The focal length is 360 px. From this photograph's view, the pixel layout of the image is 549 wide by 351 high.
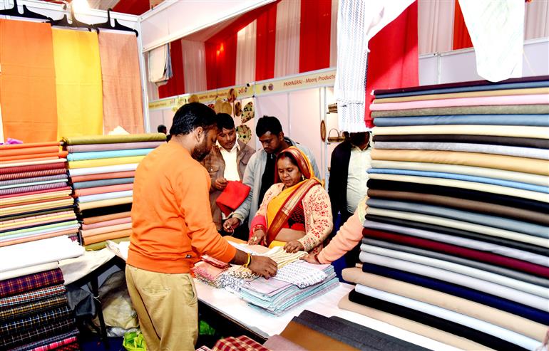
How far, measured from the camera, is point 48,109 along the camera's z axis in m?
2.95

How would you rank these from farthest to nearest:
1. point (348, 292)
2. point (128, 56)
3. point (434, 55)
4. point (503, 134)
point (434, 55)
point (128, 56)
point (348, 292)
point (503, 134)

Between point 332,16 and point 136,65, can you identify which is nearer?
point 136,65

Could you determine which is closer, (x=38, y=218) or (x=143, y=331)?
(x=143, y=331)

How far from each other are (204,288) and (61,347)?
700mm

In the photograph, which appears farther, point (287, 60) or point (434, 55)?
point (287, 60)

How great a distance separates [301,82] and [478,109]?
5901mm

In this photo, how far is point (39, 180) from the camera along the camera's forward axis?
2.44 meters

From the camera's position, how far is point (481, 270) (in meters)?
1.10

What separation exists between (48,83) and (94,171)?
987 millimetres

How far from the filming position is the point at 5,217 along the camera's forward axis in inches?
92.6

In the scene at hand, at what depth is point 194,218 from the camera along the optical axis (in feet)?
5.62

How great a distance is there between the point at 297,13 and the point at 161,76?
4527 mm

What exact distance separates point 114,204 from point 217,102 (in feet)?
22.2

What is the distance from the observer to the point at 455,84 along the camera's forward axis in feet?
3.66

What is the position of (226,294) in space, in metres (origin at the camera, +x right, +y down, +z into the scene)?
(-0.25, 0.63, 1.89)

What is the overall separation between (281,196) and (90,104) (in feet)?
6.26

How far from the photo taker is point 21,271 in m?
1.49

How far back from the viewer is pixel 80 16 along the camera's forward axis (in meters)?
3.16

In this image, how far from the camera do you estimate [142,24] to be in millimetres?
3771

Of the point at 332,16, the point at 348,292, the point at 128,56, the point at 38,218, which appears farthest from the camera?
the point at 332,16

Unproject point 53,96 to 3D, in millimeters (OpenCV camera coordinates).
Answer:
(-1820, -653, 2957)

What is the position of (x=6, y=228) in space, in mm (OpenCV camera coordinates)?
(-1760, 346, 2352)
